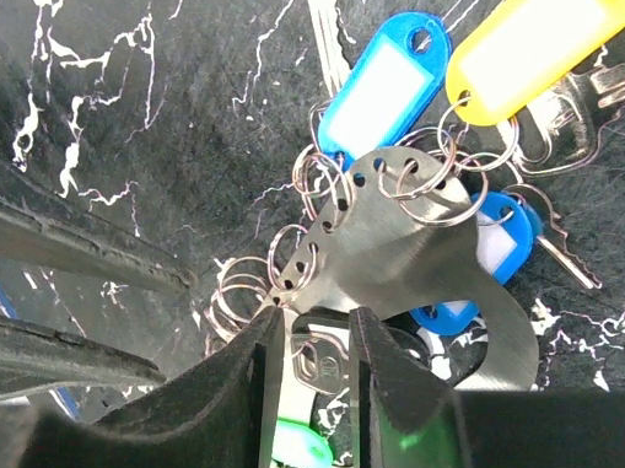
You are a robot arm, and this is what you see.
Operator: Scanning this photo from bottom to top, which of the small blue-headed key @ [392, 86] or the silver key @ [533, 199] do you reach last?
Robot: the small blue-headed key
Operator: Someone meant to say 'the right one' of the yellow-tagged key @ [569, 9] and the small blue-headed key @ [392, 86], as the camera sees them, but said 'the left one' by mistake. Which did they intend, the yellow-tagged key @ [569, 9] or the small blue-headed key @ [392, 86]?
Robot: the yellow-tagged key
Operator: If a crop mistakenly cut the silver key @ [533, 199] out of the photo, which half was kept, right or left?
Robot: left
Operator: Once the picture is rotated 180 degrees, which would have the smaller top-origin y pixel value, the small blue-headed key @ [392, 86] or the silver key @ [533, 199]?
Robot: the silver key
Operator: To push the silver key @ [533, 199] closer to the small blue-headed key @ [392, 86], which way in the camera image should the gripper shove it, right or left?
Robot: left
Operator: Compared with panning left, does panning the camera right carry more or less chance of the yellow-tagged key @ [569, 9] blocking the middle of the view?
Robot: more
